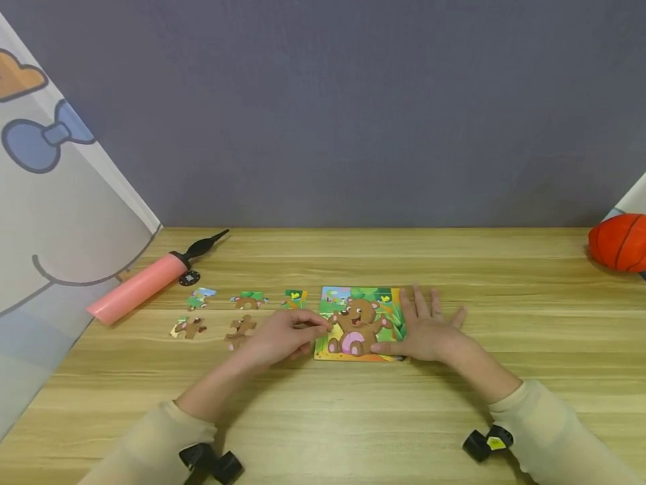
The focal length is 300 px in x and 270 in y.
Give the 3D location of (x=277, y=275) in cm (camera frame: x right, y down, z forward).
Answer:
(-8.8, 7.1, 60.1)

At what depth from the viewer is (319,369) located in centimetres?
45.5

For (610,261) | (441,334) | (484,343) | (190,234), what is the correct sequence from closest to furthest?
1. (441,334)
2. (484,343)
3. (610,261)
4. (190,234)

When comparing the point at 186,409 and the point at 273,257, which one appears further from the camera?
the point at 273,257

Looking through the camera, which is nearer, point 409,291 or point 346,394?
point 346,394

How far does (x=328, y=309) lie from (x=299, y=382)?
0.136m

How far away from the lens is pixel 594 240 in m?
0.534

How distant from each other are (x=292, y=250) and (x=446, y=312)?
0.325 m

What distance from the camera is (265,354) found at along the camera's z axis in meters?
0.389

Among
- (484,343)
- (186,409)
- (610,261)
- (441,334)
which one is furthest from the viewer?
(610,261)

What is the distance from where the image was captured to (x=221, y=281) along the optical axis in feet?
1.979

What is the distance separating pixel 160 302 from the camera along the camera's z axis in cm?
57.8

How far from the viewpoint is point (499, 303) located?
502mm

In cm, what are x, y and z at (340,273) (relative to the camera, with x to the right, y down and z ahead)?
(3.5, 6.6, 59.2)

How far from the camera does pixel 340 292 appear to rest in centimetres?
55.5

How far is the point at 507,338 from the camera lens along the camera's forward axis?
45.4 cm

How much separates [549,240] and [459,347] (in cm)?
40.1

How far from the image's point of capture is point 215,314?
54.6 centimetres

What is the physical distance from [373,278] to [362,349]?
0.506 ft

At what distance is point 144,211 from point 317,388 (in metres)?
0.529

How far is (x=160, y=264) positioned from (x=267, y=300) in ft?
0.704

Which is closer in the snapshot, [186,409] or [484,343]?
[186,409]

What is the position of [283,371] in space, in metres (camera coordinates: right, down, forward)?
(-0.057, 0.208, 0.451)
